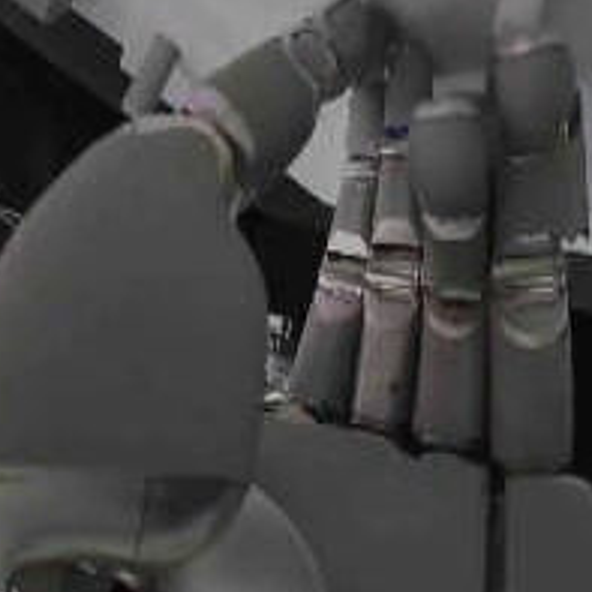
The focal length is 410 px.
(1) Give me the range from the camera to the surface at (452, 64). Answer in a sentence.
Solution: I'd estimate 11.4 centimeters.
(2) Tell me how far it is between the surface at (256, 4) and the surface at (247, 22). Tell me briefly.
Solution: Somewhere around 1.5 centimeters.
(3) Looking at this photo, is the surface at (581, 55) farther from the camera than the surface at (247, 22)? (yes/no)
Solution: No
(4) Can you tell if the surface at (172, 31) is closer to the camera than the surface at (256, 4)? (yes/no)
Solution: No
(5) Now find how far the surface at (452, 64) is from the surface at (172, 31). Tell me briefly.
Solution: Close to 12.4 centimeters.
